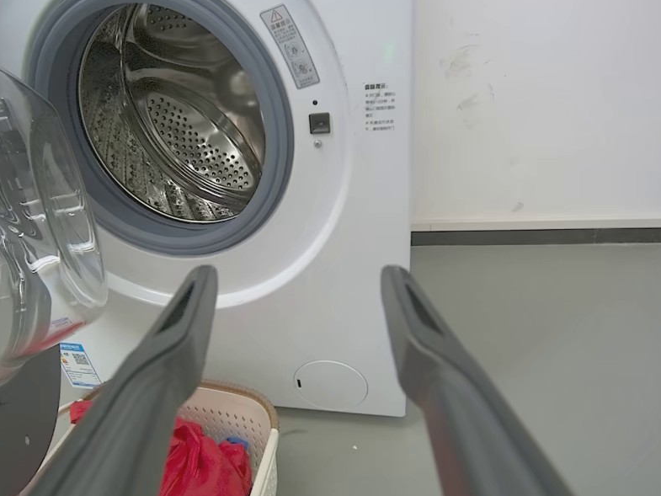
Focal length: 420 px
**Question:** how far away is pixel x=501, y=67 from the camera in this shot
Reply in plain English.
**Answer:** The camera sees pixel x=501, y=67 at a depth of 92.4 centimeters.

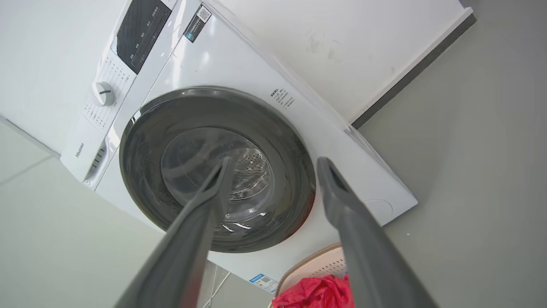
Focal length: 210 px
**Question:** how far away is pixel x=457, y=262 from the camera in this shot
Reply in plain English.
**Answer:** The camera sees pixel x=457, y=262 at a depth of 43.6 centimeters.

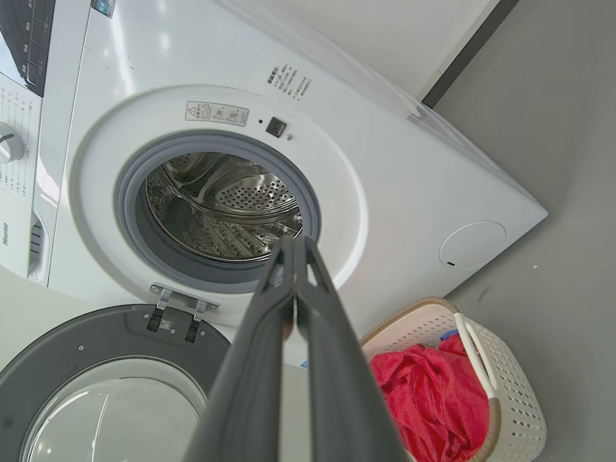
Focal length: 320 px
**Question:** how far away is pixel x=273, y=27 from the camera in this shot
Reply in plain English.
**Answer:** The camera sees pixel x=273, y=27 at a depth of 37.1 centimeters.

